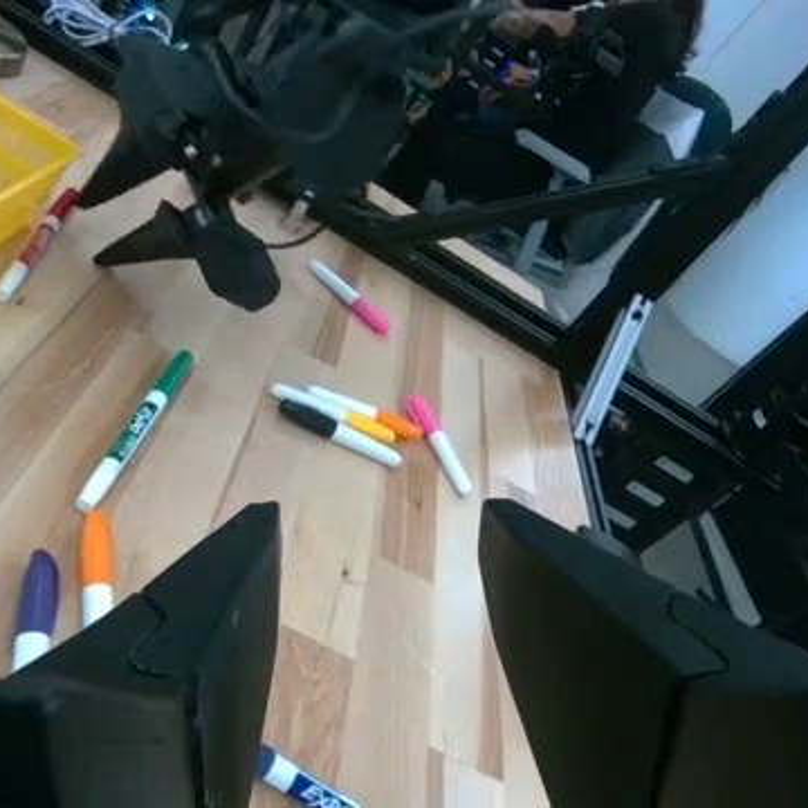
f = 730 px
- To narrow the gap to the orange marker at (99, 557), which vertical direction should the gripper move in the picture?
- Down
- which way from the green-capped marker at (178, 369) is the gripper in the image, left or right?
- Right
- Tell me: right or left, which direction moves the gripper toward the orange marker at (99, 557)?
- Left
- From the orange marker at (99, 557), which vertical direction in the image leads to the green-capped marker at (178, 369)? Say up or down.
- Up
